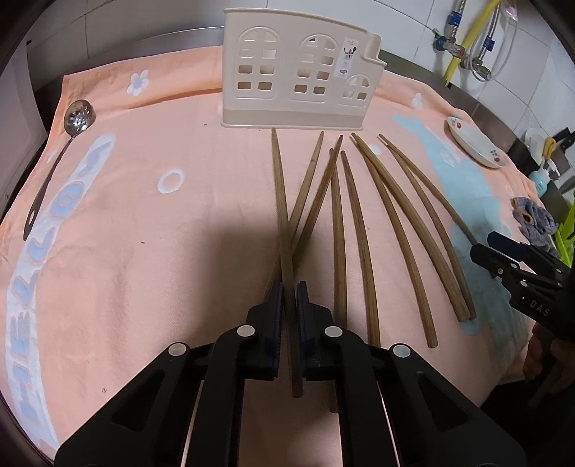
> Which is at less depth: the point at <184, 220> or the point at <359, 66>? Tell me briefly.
the point at <184, 220>
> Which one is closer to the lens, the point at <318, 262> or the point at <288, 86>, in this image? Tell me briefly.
The point at <318, 262>, I think.
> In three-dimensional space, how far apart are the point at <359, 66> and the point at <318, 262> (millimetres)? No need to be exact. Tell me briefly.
approx 219 mm
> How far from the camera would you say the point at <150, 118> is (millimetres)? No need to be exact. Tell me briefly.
Estimated at 230 mm.
